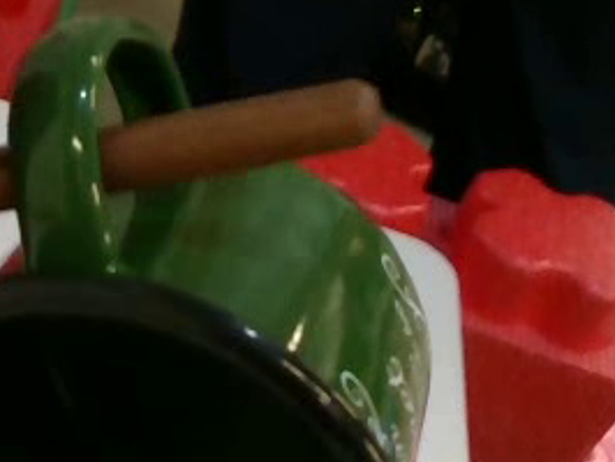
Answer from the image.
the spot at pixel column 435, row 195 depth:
108.8 cm.
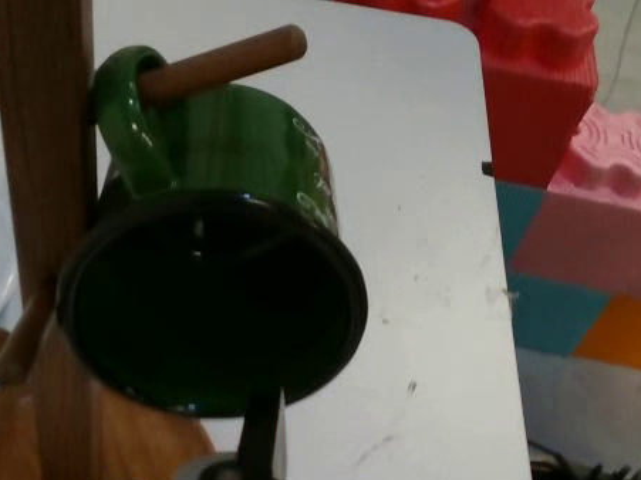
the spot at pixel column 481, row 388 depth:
53.3 cm.
